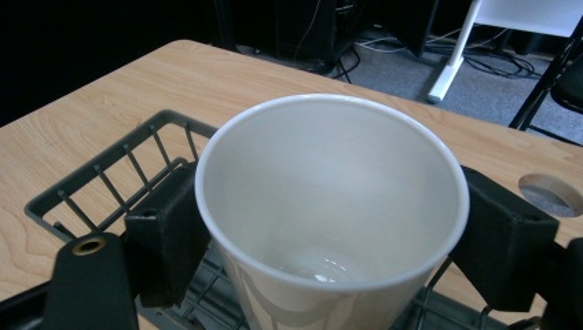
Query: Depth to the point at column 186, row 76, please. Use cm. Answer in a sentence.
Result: The distance between the lens and the point at column 186, row 76 is 42.8 centimetres.
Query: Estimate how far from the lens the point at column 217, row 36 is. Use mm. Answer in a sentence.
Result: Seen from the camera, the point at column 217, row 36 lies at a depth of 1372 millimetres.
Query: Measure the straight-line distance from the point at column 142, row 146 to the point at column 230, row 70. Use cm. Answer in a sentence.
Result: Taking depth into account, the point at column 142, row 146 and the point at column 230, row 70 are 17.7 centimetres apart.
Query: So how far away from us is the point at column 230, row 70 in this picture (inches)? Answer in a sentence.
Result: Looking through the camera, the point at column 230, row 70 is about 17.1 inches away.
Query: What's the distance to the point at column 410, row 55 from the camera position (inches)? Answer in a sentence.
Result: The distance between the lens and the point at column 410, row 55 is 66.9 inches.
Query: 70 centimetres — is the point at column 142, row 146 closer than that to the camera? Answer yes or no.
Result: Yes
